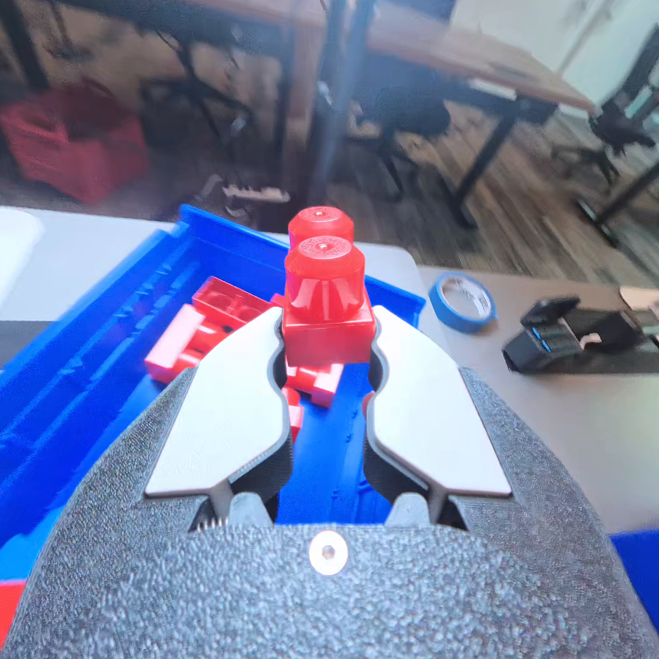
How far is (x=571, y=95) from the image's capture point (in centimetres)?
136.4

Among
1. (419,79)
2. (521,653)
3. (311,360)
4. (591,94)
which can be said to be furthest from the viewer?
(591,94)

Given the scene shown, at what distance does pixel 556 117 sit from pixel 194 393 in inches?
216.53

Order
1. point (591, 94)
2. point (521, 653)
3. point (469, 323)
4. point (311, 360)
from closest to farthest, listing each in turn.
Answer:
point (521, 653), point (311, 360), point (469, 323), point (591, 94)

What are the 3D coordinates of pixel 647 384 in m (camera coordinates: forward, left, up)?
(0.486, -0.486, -0.085)

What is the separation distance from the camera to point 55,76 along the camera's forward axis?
184.0cm

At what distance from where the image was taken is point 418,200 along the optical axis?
6.677 ft

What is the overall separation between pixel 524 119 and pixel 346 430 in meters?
1.807

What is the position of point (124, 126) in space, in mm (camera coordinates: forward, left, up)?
(1306, 843, 835)

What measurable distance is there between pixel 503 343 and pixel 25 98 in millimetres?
1810

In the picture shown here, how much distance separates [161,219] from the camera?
140.5 centimetres

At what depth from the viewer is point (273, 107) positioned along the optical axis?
2272 mm

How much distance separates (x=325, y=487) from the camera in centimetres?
25.5

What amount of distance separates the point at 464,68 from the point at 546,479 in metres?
1.629

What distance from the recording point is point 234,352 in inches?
3.91

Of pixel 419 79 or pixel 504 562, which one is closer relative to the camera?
pixel 504 562

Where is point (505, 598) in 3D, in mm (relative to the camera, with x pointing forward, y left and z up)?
(45, -25, -38)

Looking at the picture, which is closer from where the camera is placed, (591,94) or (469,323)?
(469,323)

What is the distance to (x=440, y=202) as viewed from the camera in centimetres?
209.4

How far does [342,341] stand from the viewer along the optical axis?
4.35 inches

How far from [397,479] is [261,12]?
141.4 centimetres

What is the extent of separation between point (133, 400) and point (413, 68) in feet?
5.679

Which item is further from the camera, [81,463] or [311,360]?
[81,463]
